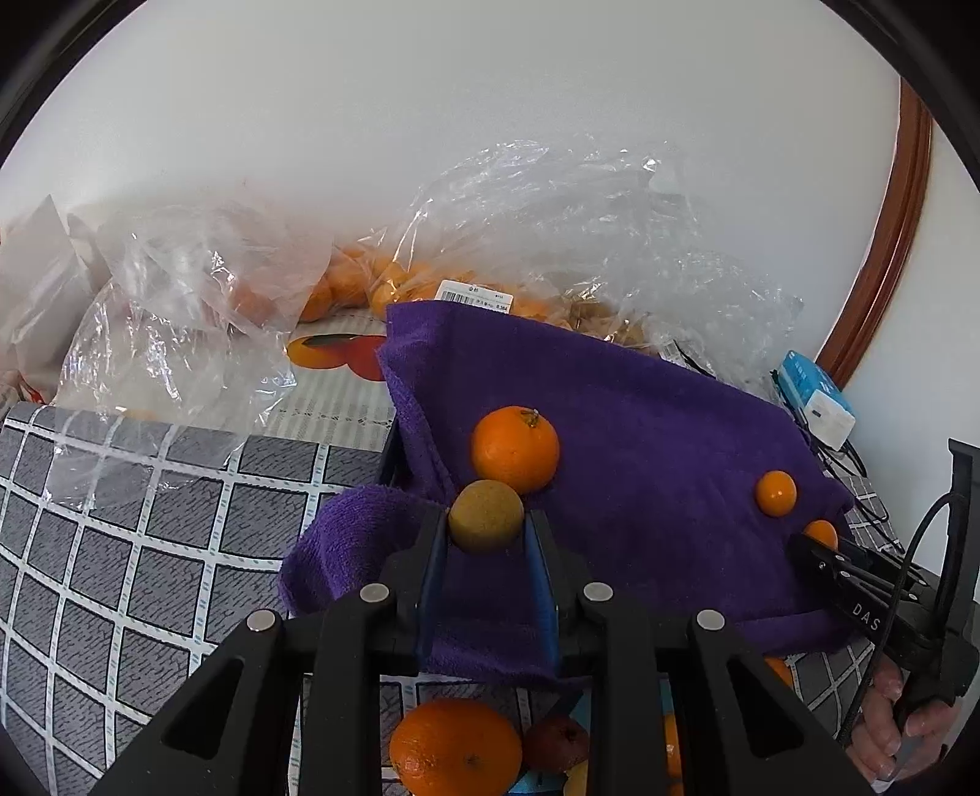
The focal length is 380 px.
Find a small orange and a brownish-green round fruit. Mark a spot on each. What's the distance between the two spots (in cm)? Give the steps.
Small orange: at (777, 487), depth: about 20.0 cm
Brownish-green round fruit: at (488, 509), depth: about 11.2 cm
Gap in the image plane: about 20.2 cm
Depth gap = 20.0 - 11.2 = 8.8 cm
Total distance = sqrt(gap in the image plane^2 + depth gap^2) = sqrt(20.2^2 + 8.8^2) = 22.0 cm
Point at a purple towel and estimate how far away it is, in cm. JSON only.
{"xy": [665, 452], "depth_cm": 23.0}
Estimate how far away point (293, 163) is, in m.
0.256
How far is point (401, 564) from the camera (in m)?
0.087
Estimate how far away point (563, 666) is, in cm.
6.4
